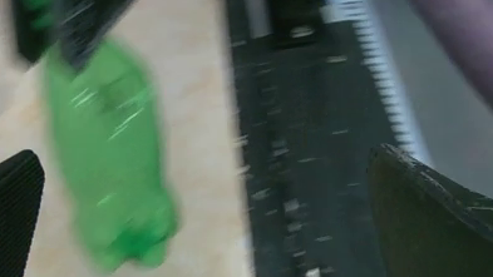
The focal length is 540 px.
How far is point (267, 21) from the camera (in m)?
0.611
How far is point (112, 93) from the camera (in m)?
0.254
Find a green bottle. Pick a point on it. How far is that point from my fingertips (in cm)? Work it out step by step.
Where the fingertips would meet: at (205, 158), depth ≈ 14.9 cm
Green bottle: at (102, 97), depth ≈ 25.3 cm
Ahead = object depth - fingertip depth = 25.3 - 14.9 = 10.4 cm
Right of the fingertips ≈ -4.8 cm
Down from the fingertips ≈ -1.5 cm
Total distance = √(ahead² + right² + down²) = √(10.4² + (-4.8)² + (-1.5)²) = 11.6 cm
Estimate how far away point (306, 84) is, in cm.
55.4
